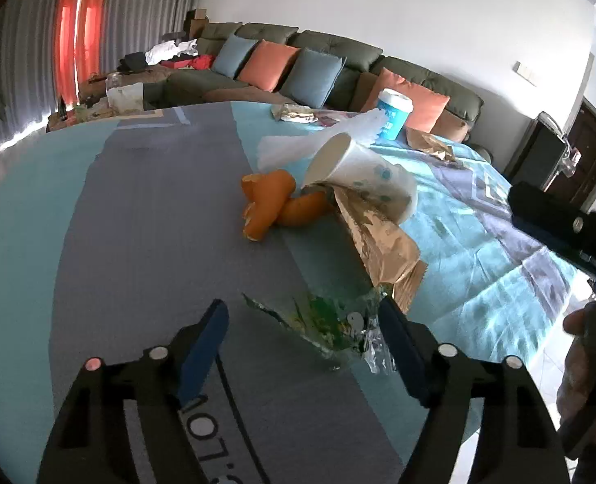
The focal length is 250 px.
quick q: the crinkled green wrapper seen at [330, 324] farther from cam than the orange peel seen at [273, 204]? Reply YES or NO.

NO

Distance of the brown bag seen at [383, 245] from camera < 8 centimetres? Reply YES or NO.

NO

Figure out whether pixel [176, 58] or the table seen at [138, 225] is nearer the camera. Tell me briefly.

The table seen at [138, 225] is the nearer one.

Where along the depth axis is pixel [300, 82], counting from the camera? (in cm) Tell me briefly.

The depth is 136.0 centimetres.

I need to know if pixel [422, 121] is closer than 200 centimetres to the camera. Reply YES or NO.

YES

